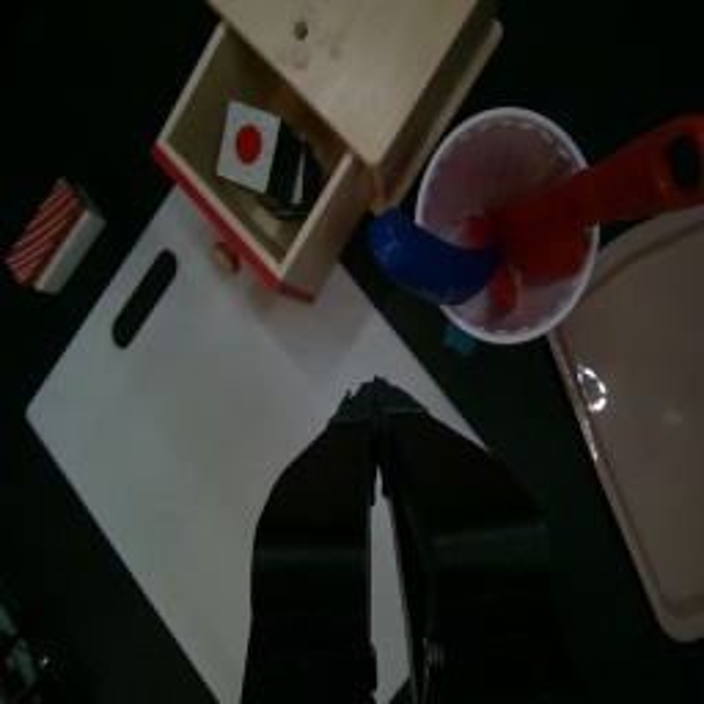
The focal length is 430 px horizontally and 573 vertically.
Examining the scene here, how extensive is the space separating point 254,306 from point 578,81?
0.966 feet

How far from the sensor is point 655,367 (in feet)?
1.072

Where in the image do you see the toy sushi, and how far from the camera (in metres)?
(257, 147), 0.283 metres

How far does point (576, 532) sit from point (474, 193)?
0.211 metres

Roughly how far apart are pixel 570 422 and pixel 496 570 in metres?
0.302

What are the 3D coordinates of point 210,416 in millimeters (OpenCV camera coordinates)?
(-123, 41, 367)

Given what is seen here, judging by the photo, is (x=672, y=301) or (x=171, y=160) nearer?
(x=171, y=160)

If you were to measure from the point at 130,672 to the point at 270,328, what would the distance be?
258 millimetres

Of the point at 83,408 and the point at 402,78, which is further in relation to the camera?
the point at 83,408

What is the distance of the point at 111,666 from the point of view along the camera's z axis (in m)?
0.374

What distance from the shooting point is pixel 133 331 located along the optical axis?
0.373 m

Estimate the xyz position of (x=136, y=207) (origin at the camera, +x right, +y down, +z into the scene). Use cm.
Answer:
(-19.3, -9.6, 37.6)

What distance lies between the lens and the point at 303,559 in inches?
2.78

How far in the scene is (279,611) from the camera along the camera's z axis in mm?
70

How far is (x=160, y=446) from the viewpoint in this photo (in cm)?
37.1

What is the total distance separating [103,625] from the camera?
0.375 m

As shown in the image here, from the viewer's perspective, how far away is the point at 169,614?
0.368 m
